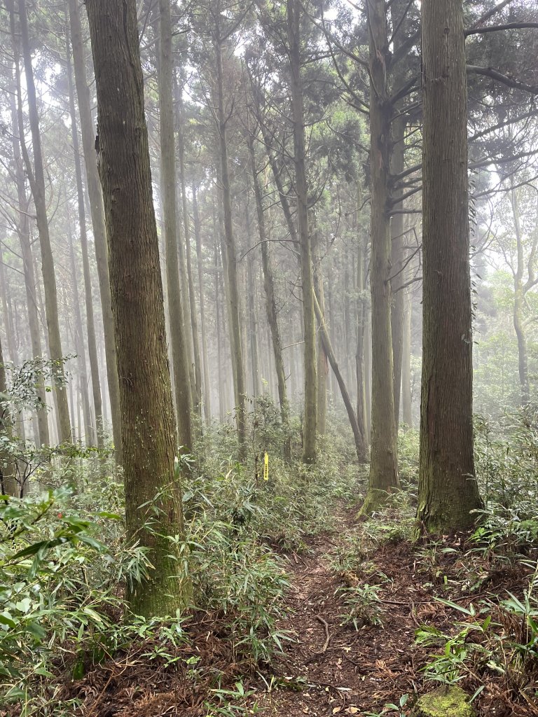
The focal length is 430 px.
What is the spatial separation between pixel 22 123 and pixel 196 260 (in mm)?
13770

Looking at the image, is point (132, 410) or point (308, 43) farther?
point (308, 43)

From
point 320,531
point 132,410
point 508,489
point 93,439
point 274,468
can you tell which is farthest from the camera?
point 93,439

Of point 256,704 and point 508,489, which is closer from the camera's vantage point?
point 256,704

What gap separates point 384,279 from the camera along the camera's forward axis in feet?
24.2

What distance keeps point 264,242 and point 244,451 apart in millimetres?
5339

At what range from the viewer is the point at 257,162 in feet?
47.4

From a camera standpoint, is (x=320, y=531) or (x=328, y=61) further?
(x=328, y=61)

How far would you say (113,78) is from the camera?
296cm

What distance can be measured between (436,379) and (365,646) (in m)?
2.44

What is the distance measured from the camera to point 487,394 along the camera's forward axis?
2211 cm

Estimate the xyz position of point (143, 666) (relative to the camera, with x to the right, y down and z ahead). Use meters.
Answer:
(-0.75, 1.85, 2.56)

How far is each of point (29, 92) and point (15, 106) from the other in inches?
305

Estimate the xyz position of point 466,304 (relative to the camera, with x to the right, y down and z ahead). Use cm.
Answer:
(199, -55, 428)

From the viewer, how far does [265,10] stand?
1026cm

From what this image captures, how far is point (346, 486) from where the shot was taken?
9383 mm

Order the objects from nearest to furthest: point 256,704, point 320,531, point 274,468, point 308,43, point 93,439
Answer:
point 256,704, point 320,531, point 274,468, point 308,43, point 93,439

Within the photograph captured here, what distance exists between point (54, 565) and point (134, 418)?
3.30ft

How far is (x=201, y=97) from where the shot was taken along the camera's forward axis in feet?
42.1

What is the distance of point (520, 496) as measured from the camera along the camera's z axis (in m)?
3.86

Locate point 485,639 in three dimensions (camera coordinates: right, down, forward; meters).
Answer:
(1.21, 1.58, 2.39)

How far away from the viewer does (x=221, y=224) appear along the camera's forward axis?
18281 millimetres

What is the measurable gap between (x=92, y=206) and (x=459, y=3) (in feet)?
24.5
